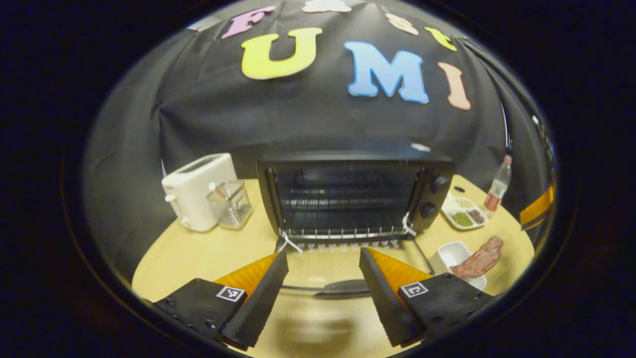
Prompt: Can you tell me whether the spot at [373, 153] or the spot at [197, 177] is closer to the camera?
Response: The spot at [373, 153] is the nearer one.

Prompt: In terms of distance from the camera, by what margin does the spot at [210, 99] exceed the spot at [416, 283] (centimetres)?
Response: Close to 38 centimeters.

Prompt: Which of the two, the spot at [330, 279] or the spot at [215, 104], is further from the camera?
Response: The spot at [215, 104], it's more distant.

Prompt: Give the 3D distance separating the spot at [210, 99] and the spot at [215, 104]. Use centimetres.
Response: Roughly 4 centimeters.

